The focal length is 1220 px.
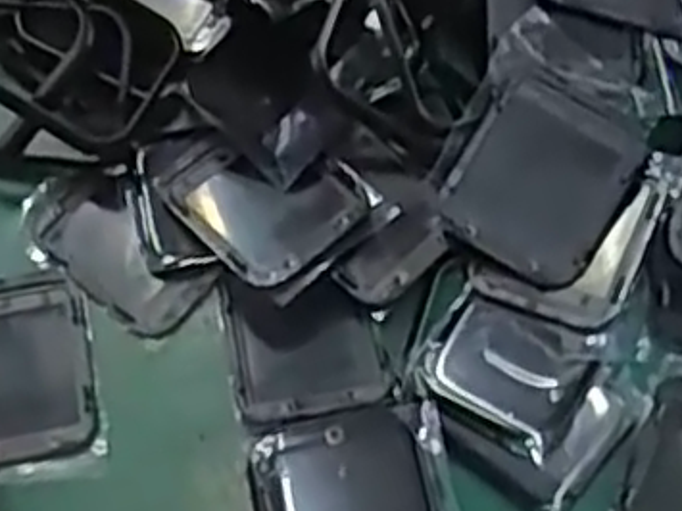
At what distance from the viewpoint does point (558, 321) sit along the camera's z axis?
254mm

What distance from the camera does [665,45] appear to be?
26.3 cm

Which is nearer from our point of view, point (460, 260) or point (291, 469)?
point (291, 469)

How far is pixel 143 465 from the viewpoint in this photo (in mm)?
256

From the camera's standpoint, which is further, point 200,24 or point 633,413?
point 200,24

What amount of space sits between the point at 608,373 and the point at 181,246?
3.70 inches

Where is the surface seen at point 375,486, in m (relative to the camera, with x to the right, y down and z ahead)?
(0.007, 0.045, 0.237)

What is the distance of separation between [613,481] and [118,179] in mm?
127

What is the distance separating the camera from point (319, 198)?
264mm

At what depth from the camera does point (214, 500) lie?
0.834 feet

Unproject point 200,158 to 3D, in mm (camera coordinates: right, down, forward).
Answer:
(-31, -21, 268)

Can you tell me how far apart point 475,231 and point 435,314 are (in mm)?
20

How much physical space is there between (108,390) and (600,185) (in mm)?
113

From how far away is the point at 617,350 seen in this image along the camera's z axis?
0.250m

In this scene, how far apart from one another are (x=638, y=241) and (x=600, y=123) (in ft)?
0.086

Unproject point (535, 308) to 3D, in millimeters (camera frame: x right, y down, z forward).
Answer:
(40, 11, 255)

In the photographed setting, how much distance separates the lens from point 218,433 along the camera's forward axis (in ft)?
0.846

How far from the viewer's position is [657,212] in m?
0.256

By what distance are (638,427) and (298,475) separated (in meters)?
0.070

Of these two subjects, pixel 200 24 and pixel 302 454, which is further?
pixel 200 24

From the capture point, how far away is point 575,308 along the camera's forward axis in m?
0.254
